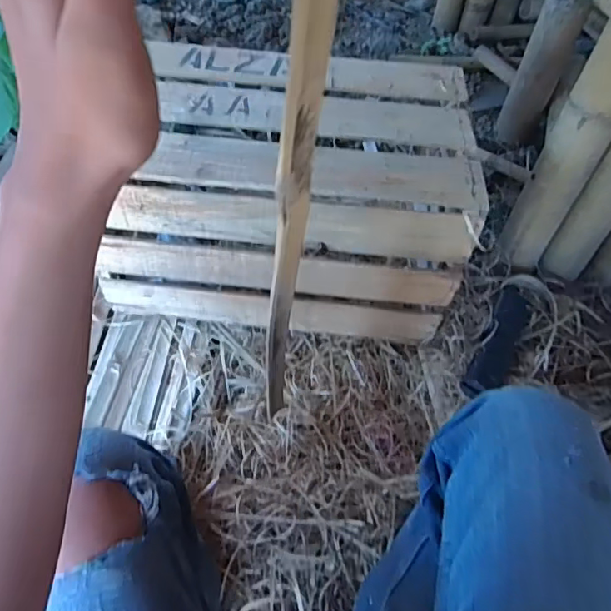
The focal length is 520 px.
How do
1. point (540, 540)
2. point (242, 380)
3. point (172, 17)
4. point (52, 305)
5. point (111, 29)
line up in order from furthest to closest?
point (172, 17), point (242, 380), point (540, 540), point (52, 305), point (111, 29)

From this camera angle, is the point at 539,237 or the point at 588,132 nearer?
the point at 588,132

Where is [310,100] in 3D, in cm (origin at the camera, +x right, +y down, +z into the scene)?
(0.3, -12.6, 30.3)

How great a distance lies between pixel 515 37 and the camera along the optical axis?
57.59 inches

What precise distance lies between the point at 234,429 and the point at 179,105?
1.753 ft

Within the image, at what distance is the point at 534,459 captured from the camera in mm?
465

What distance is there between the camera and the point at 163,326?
38.20 inches

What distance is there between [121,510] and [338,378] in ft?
1.946

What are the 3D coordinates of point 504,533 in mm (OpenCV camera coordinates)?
(154, 174, 454)

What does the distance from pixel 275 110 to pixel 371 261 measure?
0.371 m

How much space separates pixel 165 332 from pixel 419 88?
621mm

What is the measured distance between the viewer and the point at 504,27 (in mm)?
1458

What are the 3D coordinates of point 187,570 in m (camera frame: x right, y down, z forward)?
(-0.094, 0.204, 0.435)

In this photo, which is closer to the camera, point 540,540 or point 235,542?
point 540,540

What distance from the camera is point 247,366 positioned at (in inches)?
37.72

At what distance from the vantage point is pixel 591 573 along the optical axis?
43.9 cm

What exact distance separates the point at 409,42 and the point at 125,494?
1493 millimetres

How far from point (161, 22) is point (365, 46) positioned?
62.1 centimetres

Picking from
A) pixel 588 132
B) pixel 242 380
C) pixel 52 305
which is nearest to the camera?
pixel 52 305

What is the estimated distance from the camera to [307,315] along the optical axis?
918 mm

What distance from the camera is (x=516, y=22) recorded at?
4.995 feet

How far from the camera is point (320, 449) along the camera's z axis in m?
0.887

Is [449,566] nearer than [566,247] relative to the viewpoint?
Yes
